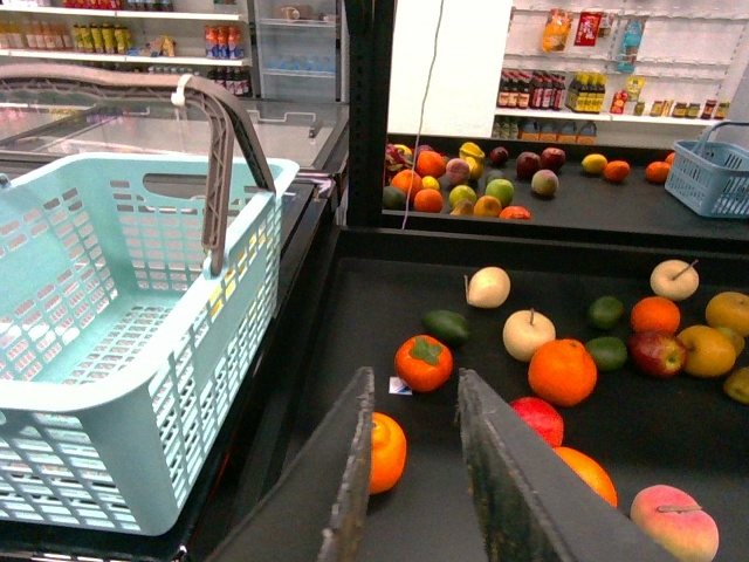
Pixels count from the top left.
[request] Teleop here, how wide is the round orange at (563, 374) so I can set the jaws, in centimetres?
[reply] 9.4 cm
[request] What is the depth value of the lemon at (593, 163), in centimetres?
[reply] 162.4 cm
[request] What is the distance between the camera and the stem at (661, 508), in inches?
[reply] 20.0 in
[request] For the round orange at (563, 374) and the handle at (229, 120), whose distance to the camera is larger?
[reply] the round orange
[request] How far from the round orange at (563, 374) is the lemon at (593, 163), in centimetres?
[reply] 121.6 cm
